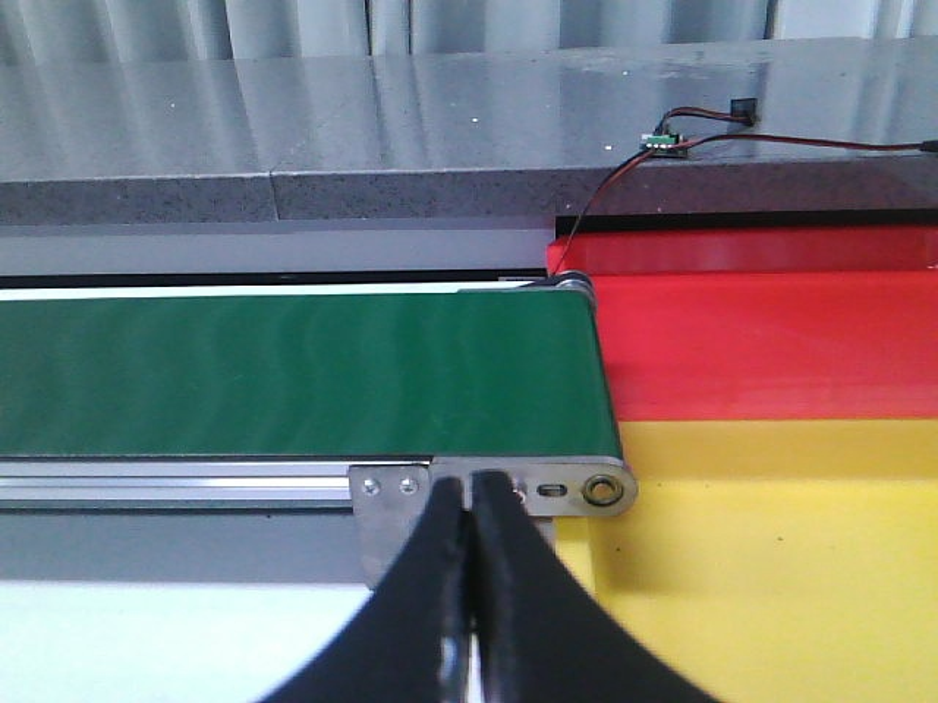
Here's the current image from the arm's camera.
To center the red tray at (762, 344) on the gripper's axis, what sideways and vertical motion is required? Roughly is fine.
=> 192 mm to the right; 104 mm down
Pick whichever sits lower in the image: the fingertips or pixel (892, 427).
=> the fingertips
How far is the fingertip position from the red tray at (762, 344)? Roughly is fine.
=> about 413 mm
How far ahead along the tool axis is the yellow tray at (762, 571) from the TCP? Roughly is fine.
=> about 163 mm
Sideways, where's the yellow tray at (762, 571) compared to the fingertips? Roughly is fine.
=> 126 mm to the right
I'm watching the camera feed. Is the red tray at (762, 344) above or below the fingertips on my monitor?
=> above
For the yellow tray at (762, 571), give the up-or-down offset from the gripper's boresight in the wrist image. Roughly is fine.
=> 137 mm down
